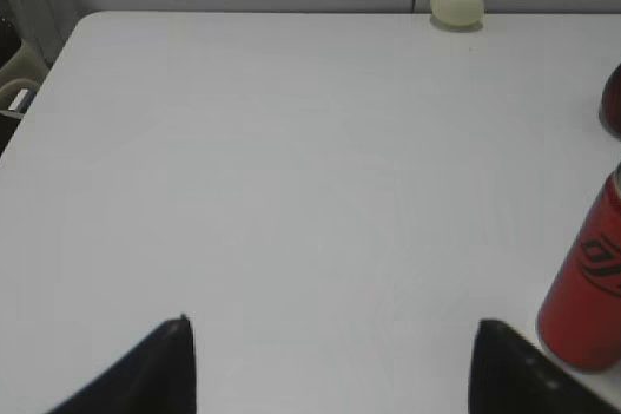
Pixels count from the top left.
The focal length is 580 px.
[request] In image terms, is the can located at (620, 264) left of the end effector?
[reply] No
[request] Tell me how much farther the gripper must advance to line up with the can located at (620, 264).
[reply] 0.163 meters
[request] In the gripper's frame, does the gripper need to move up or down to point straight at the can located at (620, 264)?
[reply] Down
